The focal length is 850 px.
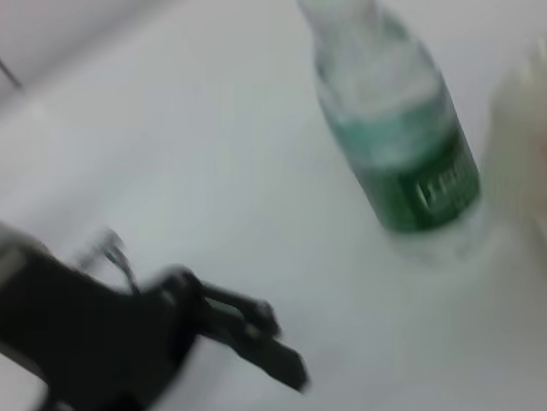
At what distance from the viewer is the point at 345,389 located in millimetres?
414

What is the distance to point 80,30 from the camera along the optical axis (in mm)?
794

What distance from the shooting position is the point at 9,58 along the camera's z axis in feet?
2.71

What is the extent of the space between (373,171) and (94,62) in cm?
40.2

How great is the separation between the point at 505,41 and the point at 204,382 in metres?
0.28

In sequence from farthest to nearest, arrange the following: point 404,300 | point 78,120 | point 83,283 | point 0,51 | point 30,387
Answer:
point 0,51, point 78,120, point 30,387, point 404,300, point 83,283

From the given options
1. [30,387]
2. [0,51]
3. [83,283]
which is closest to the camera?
[83,283]

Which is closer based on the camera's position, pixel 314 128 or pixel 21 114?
pixel 314 128

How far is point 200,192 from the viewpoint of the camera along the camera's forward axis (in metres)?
0.56

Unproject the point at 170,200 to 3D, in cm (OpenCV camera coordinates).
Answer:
(-6.8, -0.3, 57.1)

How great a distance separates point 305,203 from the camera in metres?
0.52

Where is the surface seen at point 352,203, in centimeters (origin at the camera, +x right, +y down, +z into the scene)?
(4.6, -0.1, 49.9)

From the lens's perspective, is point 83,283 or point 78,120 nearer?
point 83,283

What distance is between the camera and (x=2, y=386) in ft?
1.69

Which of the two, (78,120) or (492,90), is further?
(78,120)

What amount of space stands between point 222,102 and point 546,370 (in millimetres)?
330

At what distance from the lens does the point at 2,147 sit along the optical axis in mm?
708

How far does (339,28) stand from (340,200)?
15.5 centimetres

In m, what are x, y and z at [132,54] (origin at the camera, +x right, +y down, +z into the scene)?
(-0.117, -0.126, 0.725)

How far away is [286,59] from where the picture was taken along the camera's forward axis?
627 mm

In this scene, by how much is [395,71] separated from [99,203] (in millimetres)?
291

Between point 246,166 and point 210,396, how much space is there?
0.17 m

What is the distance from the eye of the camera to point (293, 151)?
0.55 m
